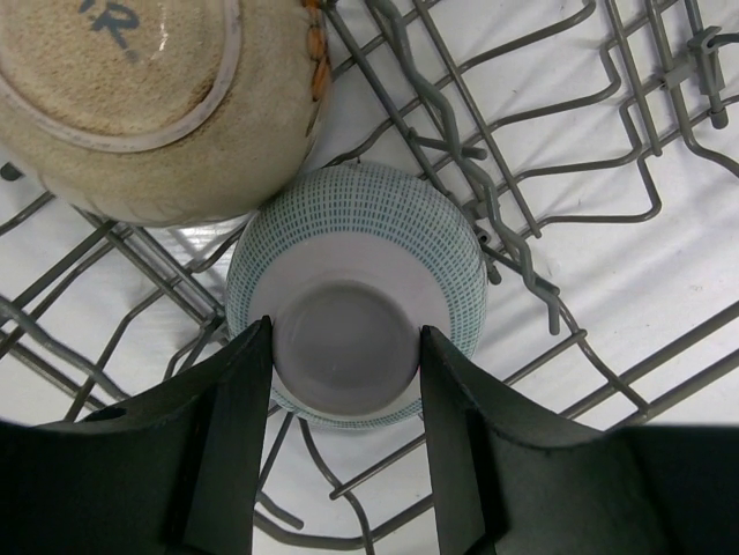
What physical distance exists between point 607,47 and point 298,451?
262mm

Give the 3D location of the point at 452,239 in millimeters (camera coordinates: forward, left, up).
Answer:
(156, -29, 14)

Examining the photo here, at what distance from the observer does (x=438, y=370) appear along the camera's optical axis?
4.28 inches

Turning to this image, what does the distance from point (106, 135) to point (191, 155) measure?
2.0 cm

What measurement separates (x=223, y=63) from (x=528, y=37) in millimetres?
144

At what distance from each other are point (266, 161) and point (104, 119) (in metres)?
0.04

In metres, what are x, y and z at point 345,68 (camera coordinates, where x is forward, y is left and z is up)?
(0.183, 0.009, 0.086)

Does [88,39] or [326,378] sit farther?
[326,378]

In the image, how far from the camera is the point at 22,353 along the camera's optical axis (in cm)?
14.8

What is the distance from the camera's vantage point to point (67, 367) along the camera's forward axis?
0.705ft

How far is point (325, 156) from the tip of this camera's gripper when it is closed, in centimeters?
8.7

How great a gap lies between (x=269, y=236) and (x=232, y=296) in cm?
2.8

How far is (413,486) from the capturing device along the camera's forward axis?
0.30 m

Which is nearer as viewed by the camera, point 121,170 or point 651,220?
point 121,170

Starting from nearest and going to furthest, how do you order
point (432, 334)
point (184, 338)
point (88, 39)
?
point (88, 39), point (432, 334), point (184, 338)

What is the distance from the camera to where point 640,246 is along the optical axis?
0.25m

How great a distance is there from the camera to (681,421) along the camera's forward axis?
1.058ft

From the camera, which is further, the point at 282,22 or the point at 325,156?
the point at 325,156

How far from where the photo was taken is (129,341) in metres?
0.21

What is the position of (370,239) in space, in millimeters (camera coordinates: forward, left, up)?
(145, -1, 13)

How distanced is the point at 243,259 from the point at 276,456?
0.14 metres

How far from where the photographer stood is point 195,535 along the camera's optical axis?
3.08 inches

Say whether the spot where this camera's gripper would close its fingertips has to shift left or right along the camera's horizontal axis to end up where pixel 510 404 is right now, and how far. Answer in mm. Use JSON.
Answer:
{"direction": "right", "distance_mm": 32}

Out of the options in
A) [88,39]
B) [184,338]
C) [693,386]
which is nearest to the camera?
[88,39]

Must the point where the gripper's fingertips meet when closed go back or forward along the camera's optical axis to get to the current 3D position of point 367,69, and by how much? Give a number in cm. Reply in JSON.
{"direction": "forward", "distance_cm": 3.2}

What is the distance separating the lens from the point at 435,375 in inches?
4.39

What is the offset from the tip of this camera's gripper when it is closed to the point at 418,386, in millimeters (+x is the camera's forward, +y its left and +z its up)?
(12, -24, -20)
